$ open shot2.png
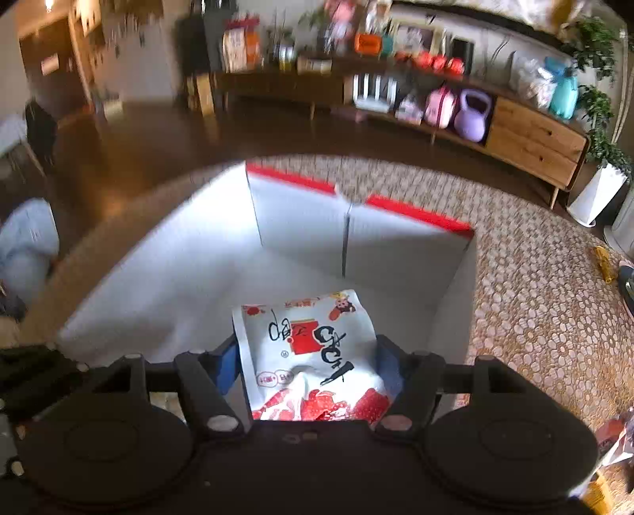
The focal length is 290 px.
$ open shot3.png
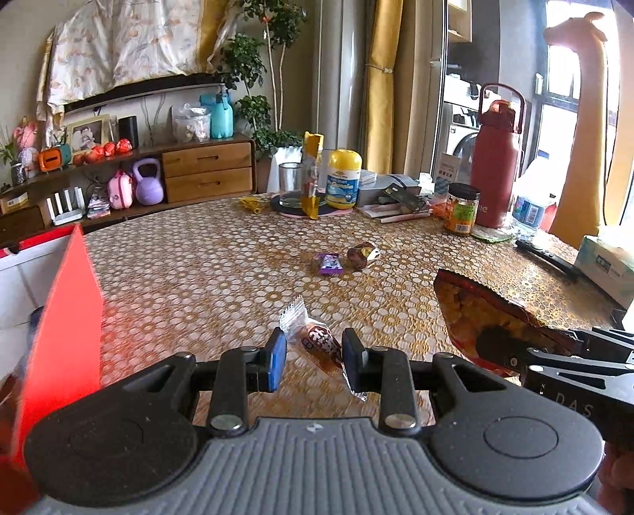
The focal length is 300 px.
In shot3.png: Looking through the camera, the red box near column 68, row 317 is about 16.0 cm away.
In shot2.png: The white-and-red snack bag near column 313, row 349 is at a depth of 11.6 cm.
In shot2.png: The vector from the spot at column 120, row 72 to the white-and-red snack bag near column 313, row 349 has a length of 417.3 cm.
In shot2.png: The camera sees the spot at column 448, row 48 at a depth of 112.3 cm.
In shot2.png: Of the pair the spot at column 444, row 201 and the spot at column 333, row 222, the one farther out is the spot at column 444, row 201.
